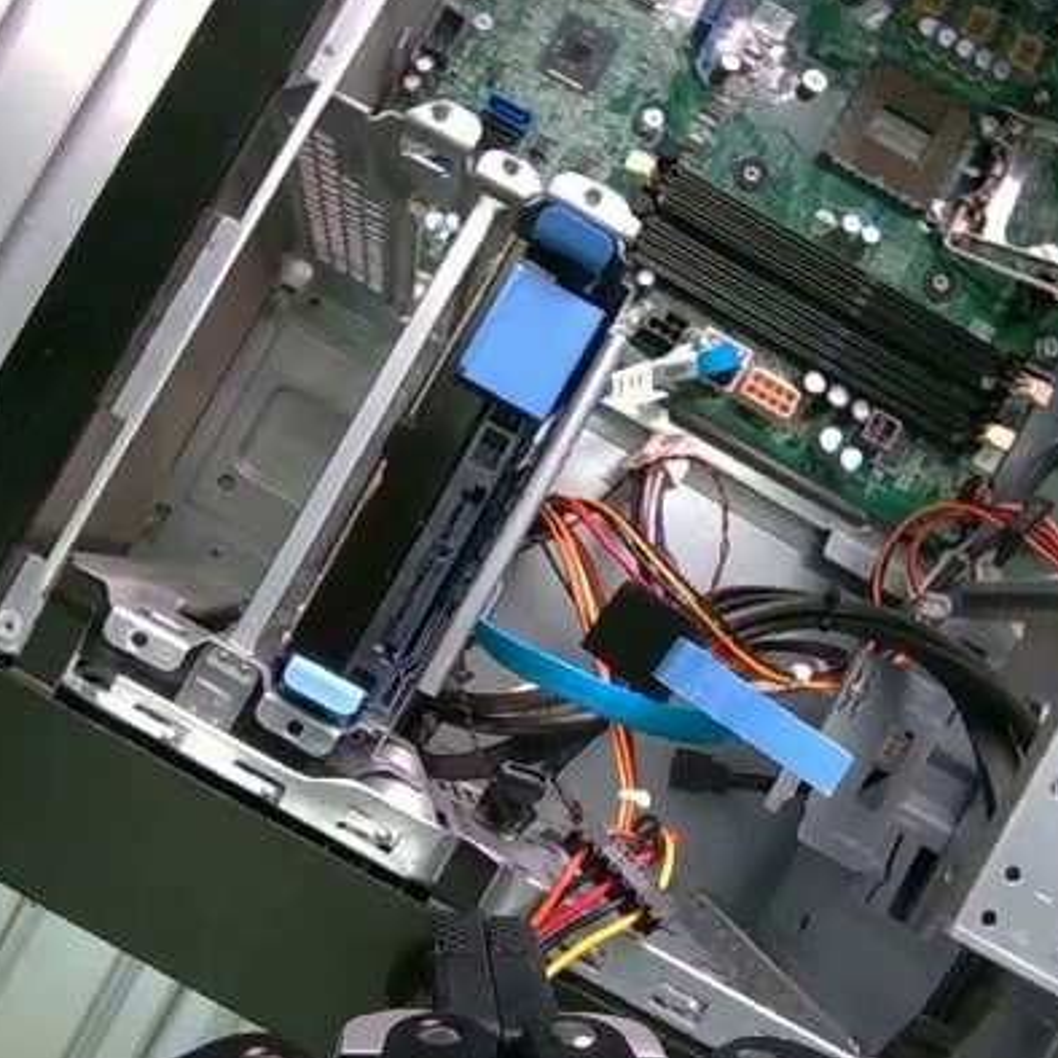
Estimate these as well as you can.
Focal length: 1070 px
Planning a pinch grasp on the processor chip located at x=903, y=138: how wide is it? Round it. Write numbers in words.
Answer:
Four centimetres.
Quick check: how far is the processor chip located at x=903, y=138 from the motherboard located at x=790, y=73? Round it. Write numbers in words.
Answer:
Four centimetres.
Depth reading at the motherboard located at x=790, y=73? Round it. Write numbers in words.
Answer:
Thirty-six centimetres.
